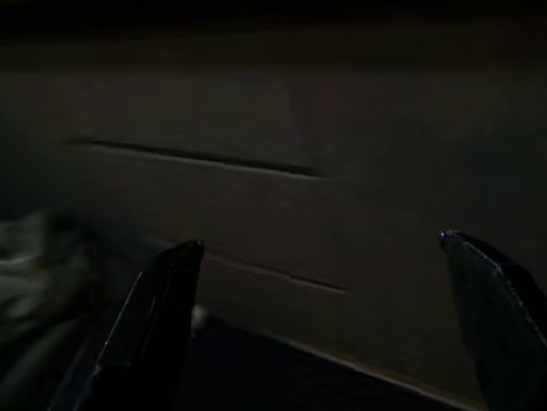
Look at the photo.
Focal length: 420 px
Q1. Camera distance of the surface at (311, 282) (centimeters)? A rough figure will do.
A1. ~71 cm

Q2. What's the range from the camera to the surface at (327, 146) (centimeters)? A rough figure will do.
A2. ~49 cm

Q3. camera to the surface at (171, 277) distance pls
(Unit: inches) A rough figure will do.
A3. ~3 in

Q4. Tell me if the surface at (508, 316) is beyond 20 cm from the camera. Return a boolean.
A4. false

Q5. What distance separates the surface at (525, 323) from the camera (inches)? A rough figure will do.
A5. ~3 in

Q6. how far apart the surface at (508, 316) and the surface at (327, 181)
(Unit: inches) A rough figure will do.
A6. ~18 in

